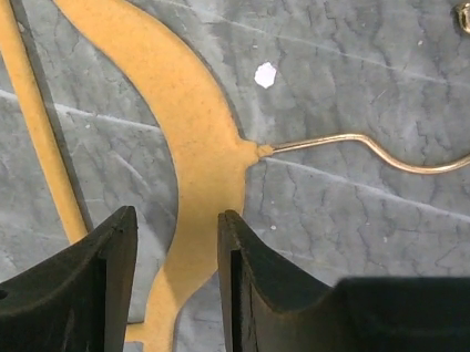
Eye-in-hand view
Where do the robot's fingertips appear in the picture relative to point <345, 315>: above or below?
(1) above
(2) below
(1) above

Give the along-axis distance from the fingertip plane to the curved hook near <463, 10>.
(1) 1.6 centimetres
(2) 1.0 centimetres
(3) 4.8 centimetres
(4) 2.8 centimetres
(4) 2.8 centimetres

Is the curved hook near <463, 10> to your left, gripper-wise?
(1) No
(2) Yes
(1) No

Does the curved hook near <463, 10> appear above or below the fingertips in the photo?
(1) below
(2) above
(2) above

